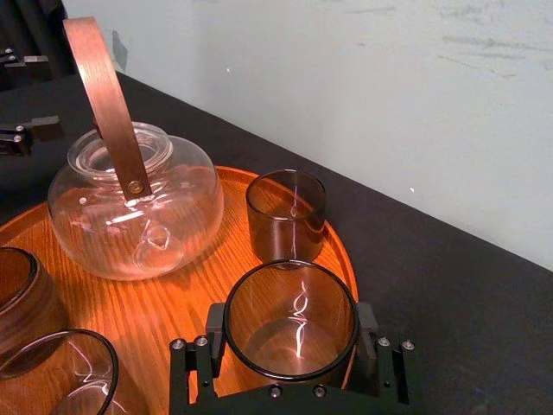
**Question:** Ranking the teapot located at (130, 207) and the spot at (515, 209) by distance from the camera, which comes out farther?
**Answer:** spot at (515, 209)

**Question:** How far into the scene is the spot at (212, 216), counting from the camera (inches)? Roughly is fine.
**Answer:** 12

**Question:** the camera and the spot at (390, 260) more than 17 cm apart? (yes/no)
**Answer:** Yes.

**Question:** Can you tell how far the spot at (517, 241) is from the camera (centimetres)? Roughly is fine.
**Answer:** 31

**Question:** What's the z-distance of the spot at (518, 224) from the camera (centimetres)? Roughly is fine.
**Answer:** 30

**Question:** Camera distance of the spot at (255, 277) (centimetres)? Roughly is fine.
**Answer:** 19

